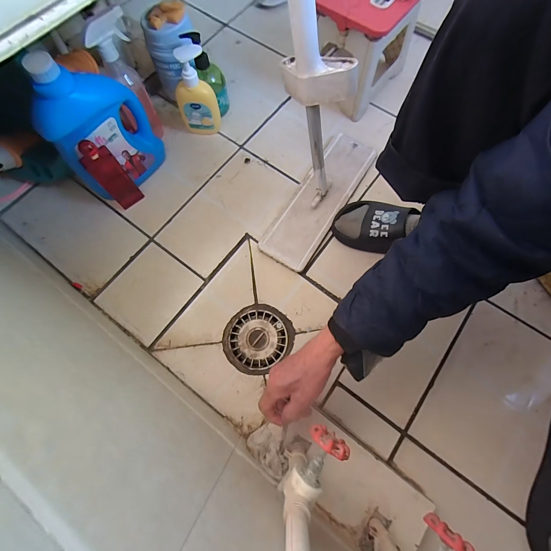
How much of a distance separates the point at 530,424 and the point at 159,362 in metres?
0.650

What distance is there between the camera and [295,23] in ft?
1.166

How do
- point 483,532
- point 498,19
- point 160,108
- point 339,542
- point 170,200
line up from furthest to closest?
point 160,108
point 170,200
point 483,532
point 339,542
point 498,19

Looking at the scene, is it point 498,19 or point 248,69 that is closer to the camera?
point 498,19

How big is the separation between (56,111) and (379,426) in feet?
2.417

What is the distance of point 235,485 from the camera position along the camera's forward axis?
30.5 centimetres

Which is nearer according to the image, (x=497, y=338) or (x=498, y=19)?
(x=498, y=19)

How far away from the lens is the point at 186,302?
1.815ft

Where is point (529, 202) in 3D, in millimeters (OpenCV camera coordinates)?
(195, -56, 213)

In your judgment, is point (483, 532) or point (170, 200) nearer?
point (483, 532)

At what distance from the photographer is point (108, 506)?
16.7cm

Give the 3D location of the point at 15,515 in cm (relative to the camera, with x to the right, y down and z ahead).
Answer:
(-12.0, 11.1, 12.8)

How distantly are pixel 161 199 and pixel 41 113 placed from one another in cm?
23.2

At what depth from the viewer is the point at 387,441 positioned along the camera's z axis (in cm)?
47.7

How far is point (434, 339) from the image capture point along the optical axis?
0.525 m

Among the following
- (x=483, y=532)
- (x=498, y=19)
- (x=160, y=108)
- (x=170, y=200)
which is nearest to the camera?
(x=498, y=19)

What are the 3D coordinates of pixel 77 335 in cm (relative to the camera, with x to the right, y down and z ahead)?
(-26.3, 7.9, 36.8)

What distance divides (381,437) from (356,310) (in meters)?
0.286

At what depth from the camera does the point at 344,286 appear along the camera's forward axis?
56.4 centimetres

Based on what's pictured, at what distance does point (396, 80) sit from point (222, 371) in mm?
830

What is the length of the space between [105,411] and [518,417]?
0.622 m

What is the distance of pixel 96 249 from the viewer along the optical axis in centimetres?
58.2

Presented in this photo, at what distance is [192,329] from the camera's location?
0.532 m
